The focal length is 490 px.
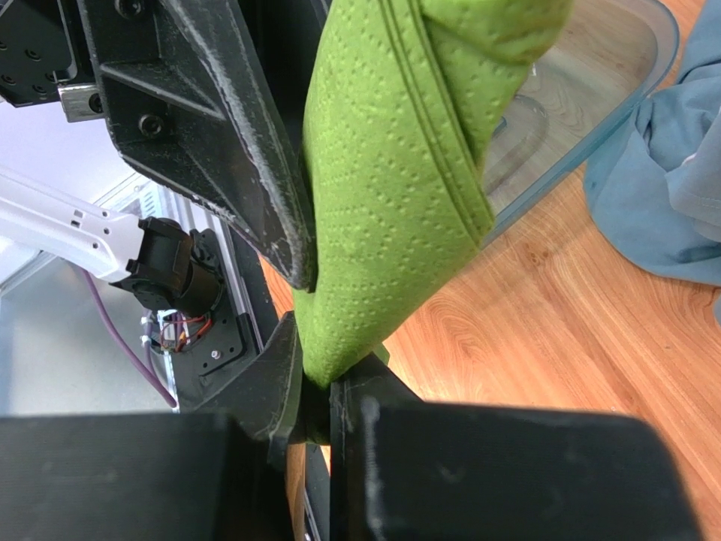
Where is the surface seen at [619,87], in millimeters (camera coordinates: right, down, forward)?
(258, -183, 506)

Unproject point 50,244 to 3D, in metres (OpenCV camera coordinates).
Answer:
(-0.293, -0.024, 0.431)

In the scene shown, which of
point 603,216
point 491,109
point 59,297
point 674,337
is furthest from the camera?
point 59,297

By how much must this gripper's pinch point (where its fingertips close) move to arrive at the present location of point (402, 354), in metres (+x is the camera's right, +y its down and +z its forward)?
(0.055, 0.067, 0.339)

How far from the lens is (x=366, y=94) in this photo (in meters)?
0.063

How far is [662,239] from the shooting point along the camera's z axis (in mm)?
415

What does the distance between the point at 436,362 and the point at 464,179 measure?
0.422 metres

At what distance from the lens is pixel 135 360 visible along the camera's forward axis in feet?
2.013

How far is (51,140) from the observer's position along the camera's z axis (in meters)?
0.701

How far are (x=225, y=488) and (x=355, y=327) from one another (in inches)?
2.04

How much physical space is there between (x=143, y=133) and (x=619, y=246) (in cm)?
41.9

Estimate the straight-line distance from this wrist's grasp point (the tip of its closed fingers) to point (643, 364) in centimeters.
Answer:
35.7

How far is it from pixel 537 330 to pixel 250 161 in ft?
1.330

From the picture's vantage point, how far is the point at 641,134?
43.1 cm

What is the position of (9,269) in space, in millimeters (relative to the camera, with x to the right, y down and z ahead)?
(-621, -2, 798)

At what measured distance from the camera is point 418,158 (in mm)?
64

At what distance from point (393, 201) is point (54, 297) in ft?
2.816

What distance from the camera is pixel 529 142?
52.4 centimetres

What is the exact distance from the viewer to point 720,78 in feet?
1.379

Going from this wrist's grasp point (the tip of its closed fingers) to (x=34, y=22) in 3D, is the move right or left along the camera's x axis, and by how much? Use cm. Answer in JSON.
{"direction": "left", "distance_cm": 11.8}

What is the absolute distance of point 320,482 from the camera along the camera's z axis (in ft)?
1.563

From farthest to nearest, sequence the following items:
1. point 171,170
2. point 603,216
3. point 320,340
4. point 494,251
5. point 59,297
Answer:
point 59,297
point 494,251
point 603,216
point 171,170
point 320,340

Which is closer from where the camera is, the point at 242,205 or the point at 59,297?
the point at 242,205

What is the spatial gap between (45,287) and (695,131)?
2.943 feet

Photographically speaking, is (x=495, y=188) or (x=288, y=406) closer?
(x=288, y=406)

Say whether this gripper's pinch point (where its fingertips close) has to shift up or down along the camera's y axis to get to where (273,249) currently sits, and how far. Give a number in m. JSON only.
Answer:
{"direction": "up", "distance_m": 0.021}
